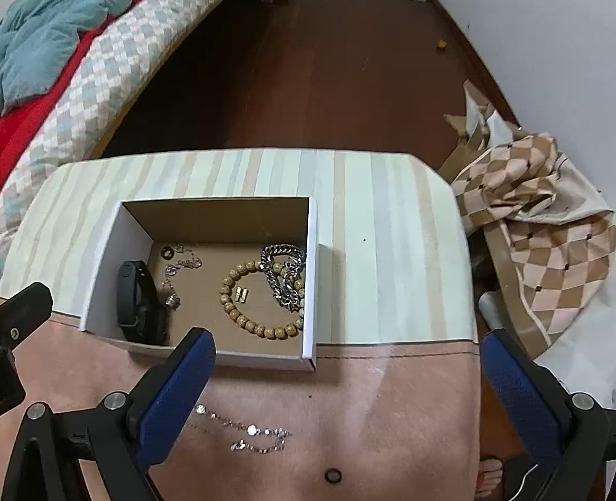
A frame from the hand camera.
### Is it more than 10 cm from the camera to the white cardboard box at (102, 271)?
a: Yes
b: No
a: Yes

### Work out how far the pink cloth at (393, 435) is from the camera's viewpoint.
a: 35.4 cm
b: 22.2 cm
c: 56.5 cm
b: 22.2 cm

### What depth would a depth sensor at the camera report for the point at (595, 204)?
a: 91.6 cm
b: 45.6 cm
b: 45.6 cm

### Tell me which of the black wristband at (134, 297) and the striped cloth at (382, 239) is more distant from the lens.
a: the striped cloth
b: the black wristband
a: the striped cloth

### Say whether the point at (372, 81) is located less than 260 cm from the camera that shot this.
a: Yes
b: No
a: Yes

